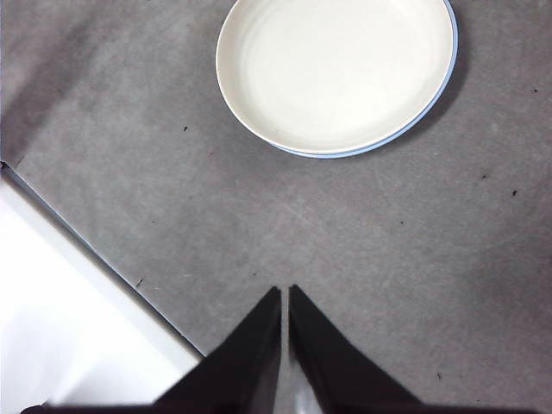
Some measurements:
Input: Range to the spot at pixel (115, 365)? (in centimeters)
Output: 35.2cm.
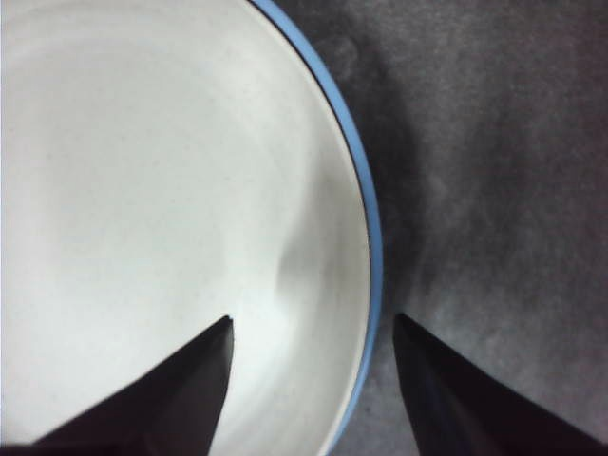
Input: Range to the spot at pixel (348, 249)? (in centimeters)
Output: 13.0cm.
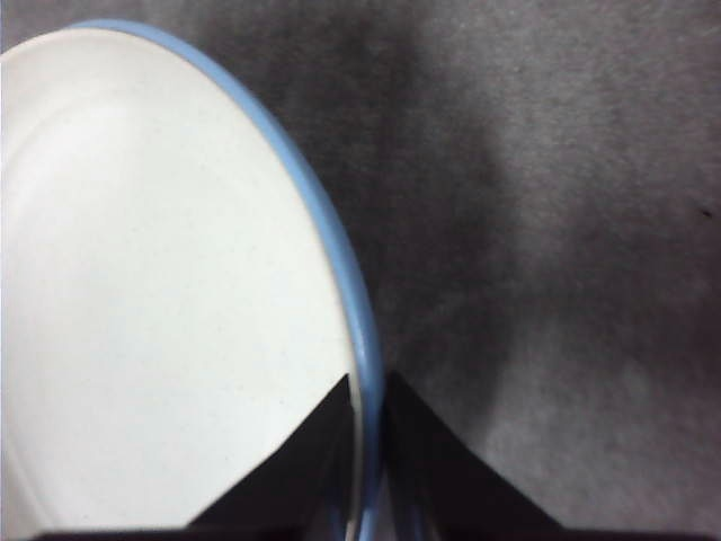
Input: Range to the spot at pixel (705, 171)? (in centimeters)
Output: 12.5cm.
